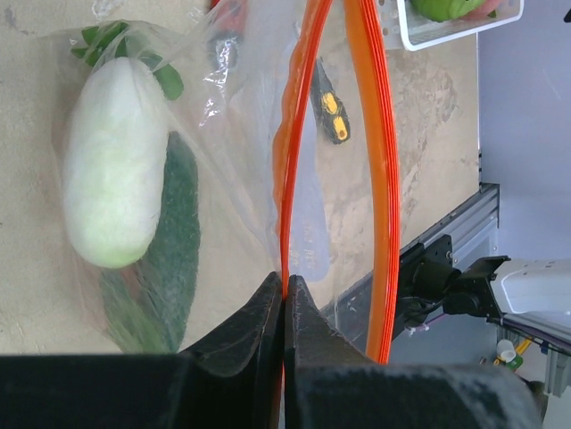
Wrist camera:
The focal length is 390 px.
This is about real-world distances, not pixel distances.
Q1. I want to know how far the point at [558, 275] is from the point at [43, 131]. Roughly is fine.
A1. 52 centimetres

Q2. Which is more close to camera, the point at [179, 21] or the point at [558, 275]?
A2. the point at [179, 21]

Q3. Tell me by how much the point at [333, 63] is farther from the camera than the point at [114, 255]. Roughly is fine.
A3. 18 centimetres

